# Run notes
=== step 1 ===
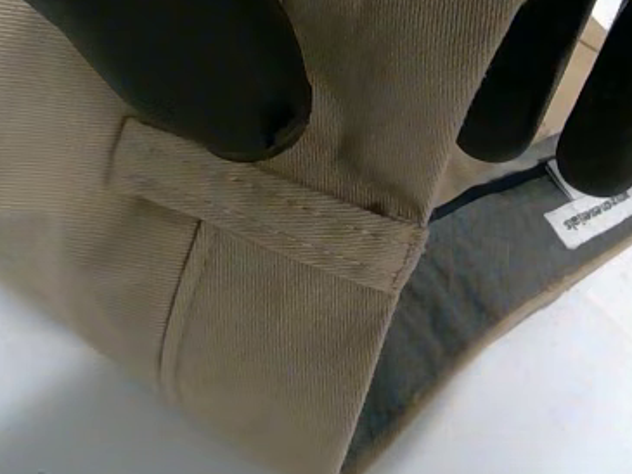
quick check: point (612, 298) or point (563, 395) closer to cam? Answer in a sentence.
Of point (612, 298) and point (563, 395), nearest the camera position is point (563, 395).

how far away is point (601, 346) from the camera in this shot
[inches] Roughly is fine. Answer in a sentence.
In this image, the depth of point (601, 346) is roughly 9 in.

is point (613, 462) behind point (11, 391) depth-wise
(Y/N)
Y

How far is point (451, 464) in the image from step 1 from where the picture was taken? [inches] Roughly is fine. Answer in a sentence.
The scene depth at point (451, 464) in the image from step 1 is 7 in.

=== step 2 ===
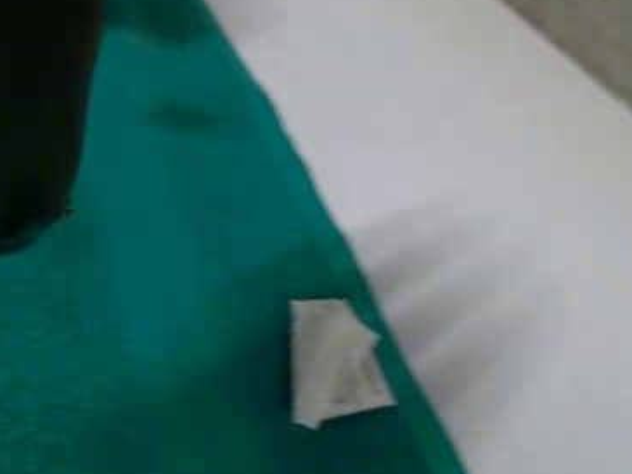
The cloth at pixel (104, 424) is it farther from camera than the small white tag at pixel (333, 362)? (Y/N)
N

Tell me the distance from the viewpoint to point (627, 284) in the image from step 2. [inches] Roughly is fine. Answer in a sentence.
Point (627, 284) in the image from step 2 has a depth from the camera of 15 in.

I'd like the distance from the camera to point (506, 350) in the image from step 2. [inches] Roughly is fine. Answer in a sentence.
Point (506, 350) in the image from step 2 is at a depth of 12 in.

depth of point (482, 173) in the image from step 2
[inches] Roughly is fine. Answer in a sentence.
The distance from the camera to point (482, 173) in the image from step 2 comes out to 16 in.

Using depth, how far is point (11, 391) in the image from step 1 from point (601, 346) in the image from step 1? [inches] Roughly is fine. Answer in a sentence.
Point (601, 346) in the image from step 1 lies at a distance from point (11, 391) in the image from step 1 of about 7 in.

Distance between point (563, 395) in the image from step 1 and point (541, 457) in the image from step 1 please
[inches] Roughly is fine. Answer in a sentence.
Point (563, 395) in the image from step 1 and point (541, 457) in the image from step 1 sit about 1 in from each other.

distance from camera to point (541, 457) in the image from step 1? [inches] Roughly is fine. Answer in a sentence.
Point (541, 457) in the image from step 1 is at a depth of 8 in.

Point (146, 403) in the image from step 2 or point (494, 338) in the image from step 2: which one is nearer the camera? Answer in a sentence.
Between point (494, 338) in the image from step 2 and point (146, 403) in the image from step 2, the nearer to the camera turns out to be point (146, 403) in the image from step 2.

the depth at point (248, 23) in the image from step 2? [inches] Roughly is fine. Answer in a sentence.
From the look of it, point (248, 23) in the image from step 2 is 16 in from the camera.

